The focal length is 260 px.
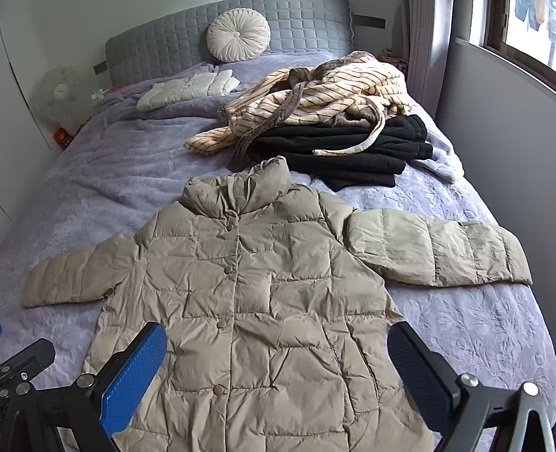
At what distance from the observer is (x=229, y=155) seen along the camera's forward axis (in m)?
0.64

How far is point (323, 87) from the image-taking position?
0.48 m

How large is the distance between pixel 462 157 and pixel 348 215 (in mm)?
943

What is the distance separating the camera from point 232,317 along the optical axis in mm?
301

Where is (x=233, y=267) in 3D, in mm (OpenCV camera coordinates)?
(-62, 58, 361)

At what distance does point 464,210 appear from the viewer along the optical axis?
1.328 feet

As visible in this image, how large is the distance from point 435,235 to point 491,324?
0.17m

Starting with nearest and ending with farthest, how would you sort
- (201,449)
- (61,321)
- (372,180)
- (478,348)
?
(201,449) → (478,348) → (61,321) → (372,180)

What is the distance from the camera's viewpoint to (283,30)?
1.13m

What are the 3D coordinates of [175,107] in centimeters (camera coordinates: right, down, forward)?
(-38.1, -45.4, 86.6)

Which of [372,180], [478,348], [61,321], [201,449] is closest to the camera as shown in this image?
[201,449]

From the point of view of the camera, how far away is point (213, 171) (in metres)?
0.61

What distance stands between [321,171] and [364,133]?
0.13 meters

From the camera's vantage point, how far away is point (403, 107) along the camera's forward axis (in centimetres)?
55.5

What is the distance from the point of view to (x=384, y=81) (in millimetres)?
526

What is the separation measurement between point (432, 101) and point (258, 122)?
3.279 feet

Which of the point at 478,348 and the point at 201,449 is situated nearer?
the point at 201,449

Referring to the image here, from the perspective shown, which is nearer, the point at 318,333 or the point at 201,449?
the point at 201,449

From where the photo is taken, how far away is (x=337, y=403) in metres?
0.21

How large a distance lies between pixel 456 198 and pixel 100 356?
661 millimetres

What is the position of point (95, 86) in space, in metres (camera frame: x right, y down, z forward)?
(-1.318, -1.064, 1.382)

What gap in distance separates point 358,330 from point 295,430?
13.5 centimetres

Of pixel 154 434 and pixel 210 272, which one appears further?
pixel 210 272
